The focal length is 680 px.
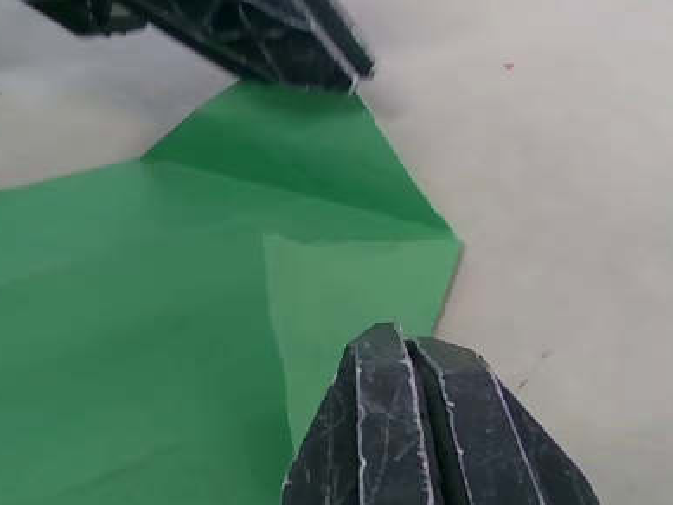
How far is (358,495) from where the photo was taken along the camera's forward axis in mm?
60

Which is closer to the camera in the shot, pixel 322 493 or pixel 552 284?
pixel 322 493

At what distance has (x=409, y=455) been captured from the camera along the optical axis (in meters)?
0.06

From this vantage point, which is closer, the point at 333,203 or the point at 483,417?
the point at 483,417

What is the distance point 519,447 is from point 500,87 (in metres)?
0.20

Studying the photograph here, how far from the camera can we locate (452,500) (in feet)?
0.20

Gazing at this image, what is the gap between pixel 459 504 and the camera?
6.0 cm

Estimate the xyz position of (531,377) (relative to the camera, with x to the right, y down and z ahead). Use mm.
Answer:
(47, 30, 161)

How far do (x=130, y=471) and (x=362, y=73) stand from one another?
0.382 feet

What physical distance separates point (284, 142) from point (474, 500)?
148 millimetres

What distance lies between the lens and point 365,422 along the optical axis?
0.07m

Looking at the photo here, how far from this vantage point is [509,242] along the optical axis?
7.47 inches

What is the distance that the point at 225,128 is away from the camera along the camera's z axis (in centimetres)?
19.9

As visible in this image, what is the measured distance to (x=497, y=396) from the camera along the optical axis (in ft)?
0.24

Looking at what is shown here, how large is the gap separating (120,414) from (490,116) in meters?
0.15

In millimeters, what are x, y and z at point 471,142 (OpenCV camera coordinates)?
(44, -36, 219)

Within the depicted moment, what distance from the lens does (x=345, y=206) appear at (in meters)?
0.19

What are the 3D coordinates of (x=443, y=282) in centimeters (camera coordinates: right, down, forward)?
(2.8, 0.8, 17.7)

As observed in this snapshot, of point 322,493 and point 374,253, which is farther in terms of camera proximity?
point 374,253
